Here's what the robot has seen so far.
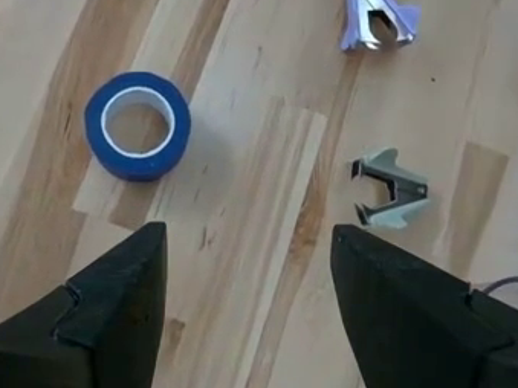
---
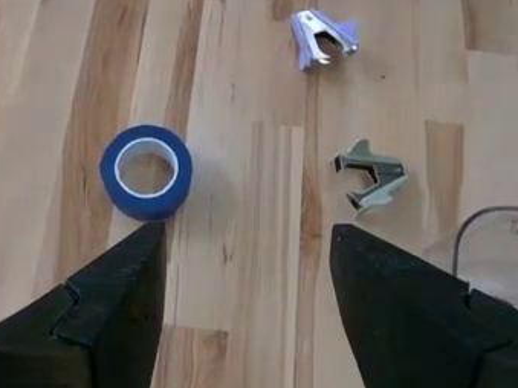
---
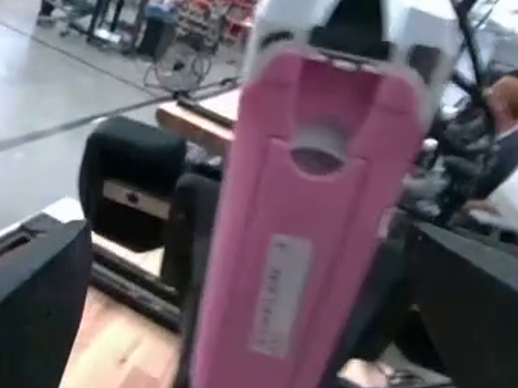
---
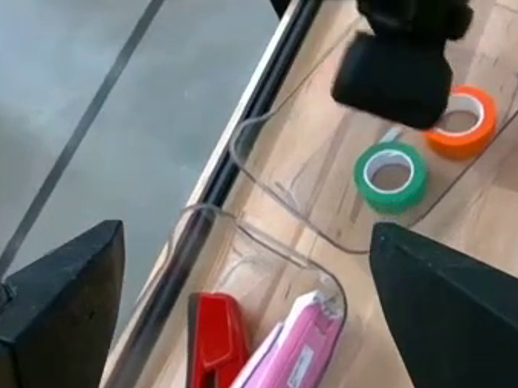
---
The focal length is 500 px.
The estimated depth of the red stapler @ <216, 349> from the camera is 0.421 m.
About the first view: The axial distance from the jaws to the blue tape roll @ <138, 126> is 0.203 m.
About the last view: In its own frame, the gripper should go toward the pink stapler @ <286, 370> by 0.048 m right and 0.203 m down.
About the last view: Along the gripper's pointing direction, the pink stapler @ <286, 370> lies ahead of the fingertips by 0.187 m.
